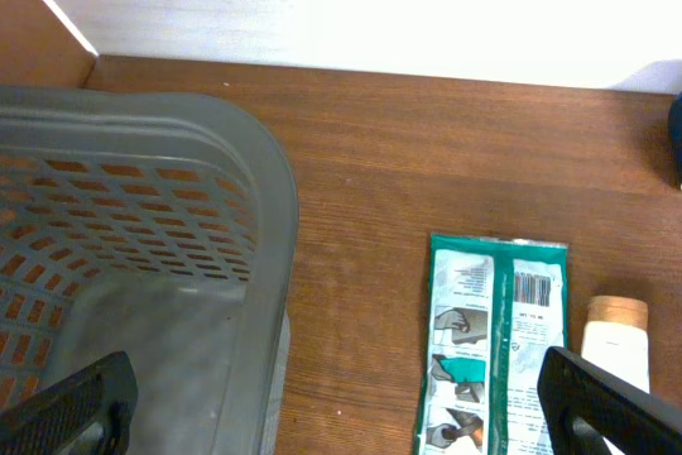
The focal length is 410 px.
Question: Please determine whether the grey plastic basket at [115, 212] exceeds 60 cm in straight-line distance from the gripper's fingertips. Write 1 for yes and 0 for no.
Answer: 0

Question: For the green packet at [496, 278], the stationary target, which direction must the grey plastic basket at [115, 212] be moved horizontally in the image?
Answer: Right

